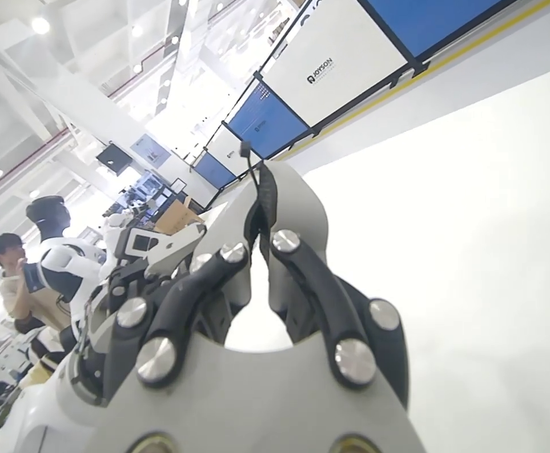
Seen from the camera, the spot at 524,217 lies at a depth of 24cm.
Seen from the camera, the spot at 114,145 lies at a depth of 471cm.
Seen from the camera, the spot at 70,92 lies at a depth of 437cm.
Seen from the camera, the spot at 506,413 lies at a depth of 19cm.
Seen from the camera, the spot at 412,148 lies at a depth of 42cm.
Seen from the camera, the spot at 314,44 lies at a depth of 225cm.
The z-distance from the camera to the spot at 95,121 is 456cm.
